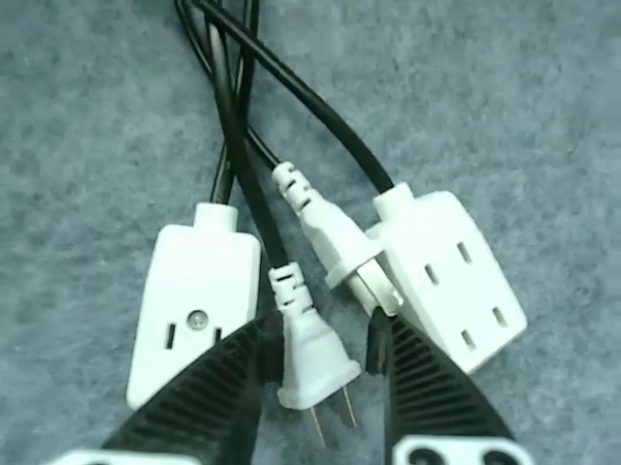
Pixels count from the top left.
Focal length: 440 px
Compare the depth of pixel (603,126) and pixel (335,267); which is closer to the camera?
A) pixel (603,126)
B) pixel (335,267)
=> B
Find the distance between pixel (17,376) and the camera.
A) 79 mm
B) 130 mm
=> B
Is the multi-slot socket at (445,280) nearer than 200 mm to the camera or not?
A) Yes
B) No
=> A
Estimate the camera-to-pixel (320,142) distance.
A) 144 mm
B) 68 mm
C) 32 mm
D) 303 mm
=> A
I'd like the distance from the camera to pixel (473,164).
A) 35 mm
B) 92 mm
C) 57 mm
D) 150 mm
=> D
